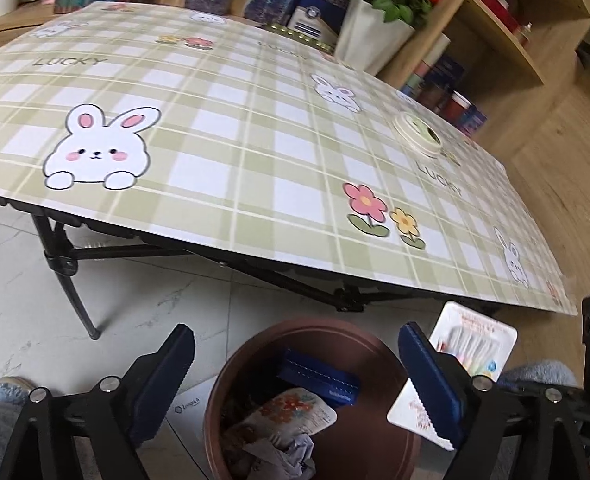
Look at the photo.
Figure out whether the point at (86, 173) or the blue box at pixel (320, 377) is nearer the camera. Reply in plain English.
The point at (86, 173) is nearer.
How far does the table at pixel (222, 156) lie from the point of view of this shot? (Unit: inches) Reply in plain English.
Roughly 7.1 inches.
So how far away from us is the flower-print wrapper at pixel (296, 411) in this picture? (Unit: inches) Reply in plain English.
Roughly 13.4 inches from the viewpoint.
I want to know how far the round lid at pixel (416, 136) is from the camera. (Unit: inches) Reply in plain English.
14.0 inches or so.
What's the 3D distance the round lid at pixel (416, 136) to the point at (86, 173)? (Unit: inches) Reply in plain English.
Best guess: 15.1 inches.
Has the point at (263, 462) got more than 26 inches of space between it and the camera?
no
Estimate the distance that separates the table at pixel (222, 156) and the point at (207, 9). (Unit: inches) Reply in plain English.
approx 27.5 inches
I need to know if the point at (295, 333) is closer than 30 inches to the camera.
yes
